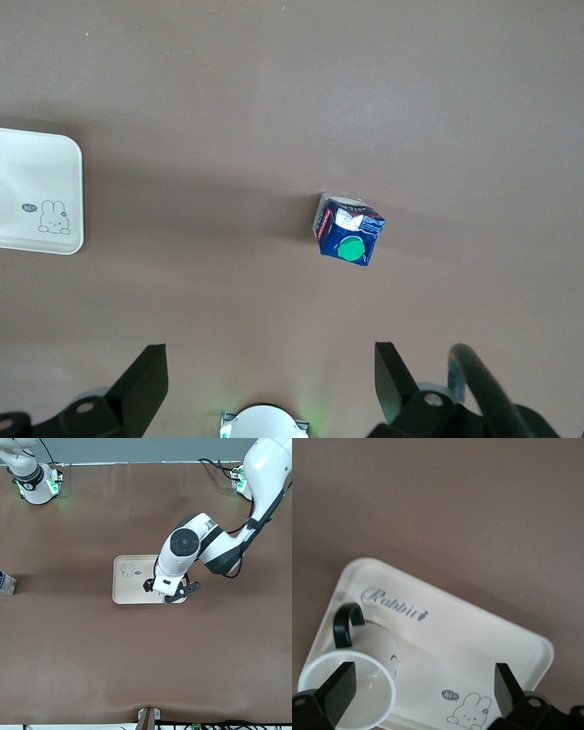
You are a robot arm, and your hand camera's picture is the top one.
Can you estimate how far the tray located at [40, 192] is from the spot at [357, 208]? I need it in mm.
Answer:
I get 563 millimeters.
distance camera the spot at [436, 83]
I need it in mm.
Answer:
Close to 589 millimeters.
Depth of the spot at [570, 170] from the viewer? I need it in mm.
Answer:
Approximately 619 millimeters.
